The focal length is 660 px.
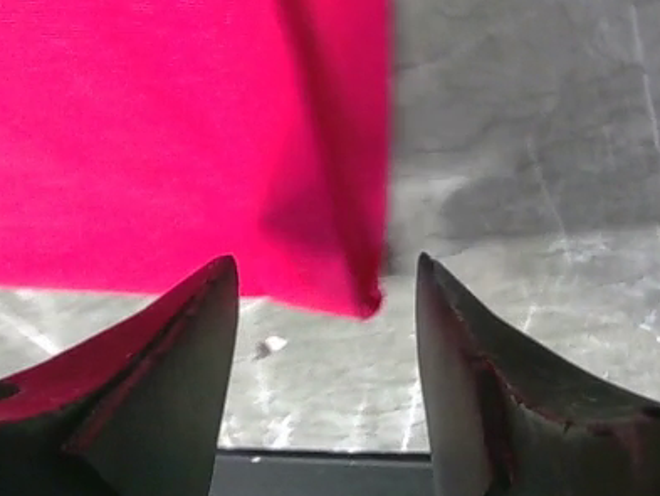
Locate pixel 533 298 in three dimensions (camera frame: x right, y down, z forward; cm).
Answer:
(5.1, 1.2, 16.5)

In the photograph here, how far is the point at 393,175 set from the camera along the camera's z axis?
0.14m

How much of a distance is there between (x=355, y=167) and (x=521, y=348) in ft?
0.20

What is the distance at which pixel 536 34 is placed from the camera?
110 mm

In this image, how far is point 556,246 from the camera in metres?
0.15

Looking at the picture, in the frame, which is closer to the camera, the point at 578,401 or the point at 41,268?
the point at 578,401

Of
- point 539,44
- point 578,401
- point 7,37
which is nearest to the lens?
point 578,401

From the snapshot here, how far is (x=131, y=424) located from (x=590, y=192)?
0.10 m

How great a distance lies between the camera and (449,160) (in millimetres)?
136

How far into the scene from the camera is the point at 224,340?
136 millimetres

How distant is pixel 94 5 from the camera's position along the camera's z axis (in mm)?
121

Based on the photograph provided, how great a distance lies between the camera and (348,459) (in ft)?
0.86

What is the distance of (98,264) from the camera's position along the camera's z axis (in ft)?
0.62

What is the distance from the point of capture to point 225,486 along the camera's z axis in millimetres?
308

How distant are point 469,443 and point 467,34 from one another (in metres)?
0.07

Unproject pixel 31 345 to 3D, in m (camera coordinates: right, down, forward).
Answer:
(-0.108, 0.035, 0.244)

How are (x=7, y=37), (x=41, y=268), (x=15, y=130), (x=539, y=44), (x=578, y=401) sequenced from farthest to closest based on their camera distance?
(x=41, y=268)
(x=15, y=130)
(x=7, y=37)
(x=539, y=44)
(x=578, y=401)

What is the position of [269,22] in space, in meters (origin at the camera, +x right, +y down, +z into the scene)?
(-0.011, -0.041, 0.116)

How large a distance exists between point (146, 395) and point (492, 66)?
0.08 metres

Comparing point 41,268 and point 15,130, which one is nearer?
point 15,130

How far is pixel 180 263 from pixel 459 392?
10.7 cm

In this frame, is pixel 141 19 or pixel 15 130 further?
pixel 15 130

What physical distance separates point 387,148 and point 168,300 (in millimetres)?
53
